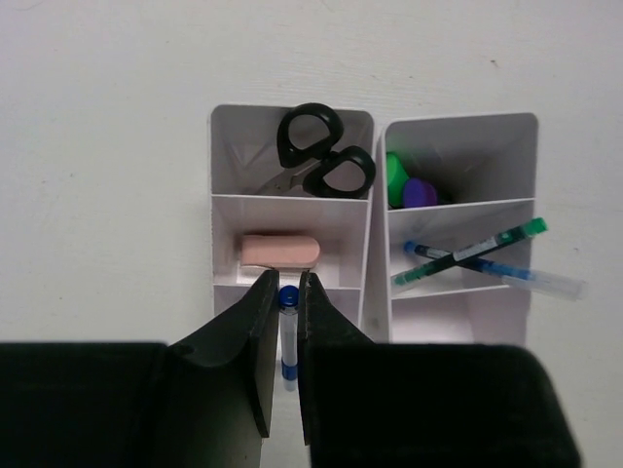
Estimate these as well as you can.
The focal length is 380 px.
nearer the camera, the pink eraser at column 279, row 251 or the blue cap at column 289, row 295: The blue cap.
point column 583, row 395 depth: 32 centimeters.
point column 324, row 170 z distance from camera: 23 centimeters.
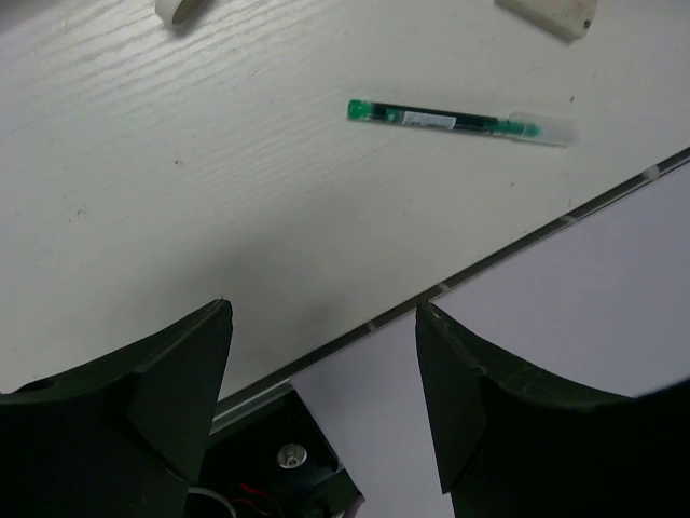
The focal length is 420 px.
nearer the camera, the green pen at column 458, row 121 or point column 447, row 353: Point column 447, row 353.
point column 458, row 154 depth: 25 centimeters.
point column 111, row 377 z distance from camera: 8 centimeters.
